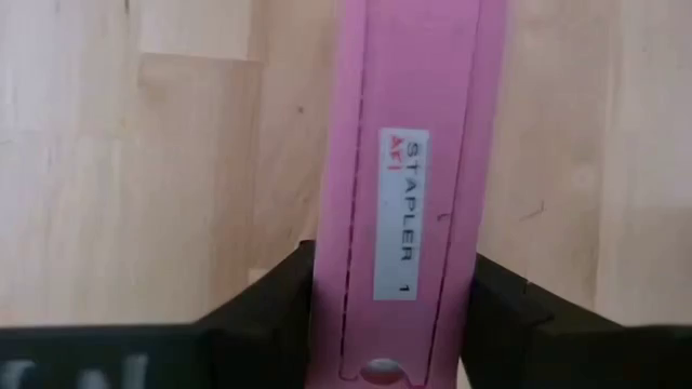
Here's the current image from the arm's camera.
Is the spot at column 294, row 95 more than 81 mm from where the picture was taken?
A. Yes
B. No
A. Yes
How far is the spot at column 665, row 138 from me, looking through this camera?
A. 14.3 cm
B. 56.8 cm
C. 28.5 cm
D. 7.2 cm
A. 14.3 cm
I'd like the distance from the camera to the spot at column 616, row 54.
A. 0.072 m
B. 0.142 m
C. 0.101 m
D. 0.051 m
B. 0.142 m
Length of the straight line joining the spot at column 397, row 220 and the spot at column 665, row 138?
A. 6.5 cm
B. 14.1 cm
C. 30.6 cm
B. 14.1 cm
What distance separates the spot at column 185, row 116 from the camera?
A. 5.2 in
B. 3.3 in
A. 5.2 in
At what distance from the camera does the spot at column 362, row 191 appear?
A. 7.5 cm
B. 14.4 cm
A. 7.5 cm
